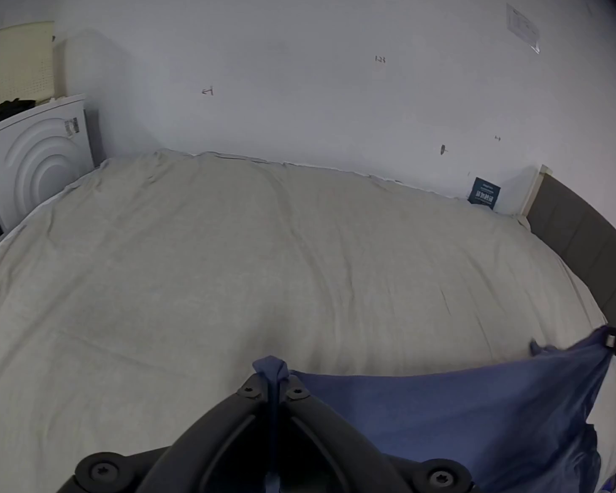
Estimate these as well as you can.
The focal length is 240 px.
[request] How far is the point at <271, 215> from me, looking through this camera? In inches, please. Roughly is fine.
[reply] Looks like 19 in.
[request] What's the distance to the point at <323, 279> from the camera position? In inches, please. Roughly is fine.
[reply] Looks like 14 in.
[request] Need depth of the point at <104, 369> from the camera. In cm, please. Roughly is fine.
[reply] It's 18 cm away.
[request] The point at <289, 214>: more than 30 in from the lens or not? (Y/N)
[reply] N
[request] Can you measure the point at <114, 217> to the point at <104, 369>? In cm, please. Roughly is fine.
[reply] Roughly 37 cm in a straight line.
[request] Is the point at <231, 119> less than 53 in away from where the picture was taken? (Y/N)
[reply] Y
